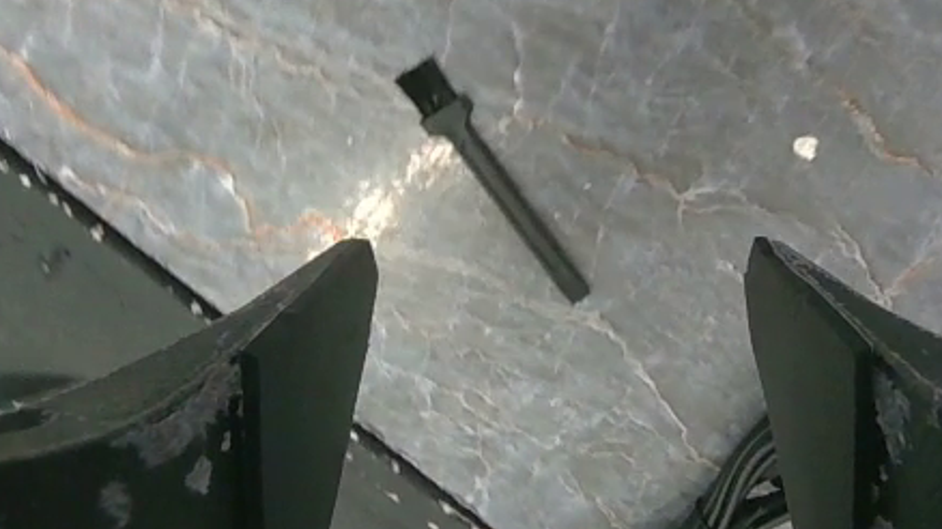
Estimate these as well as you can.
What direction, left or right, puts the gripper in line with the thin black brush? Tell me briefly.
Easy: left.
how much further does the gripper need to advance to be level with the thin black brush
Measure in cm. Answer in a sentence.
It's 5.6 centimeters.
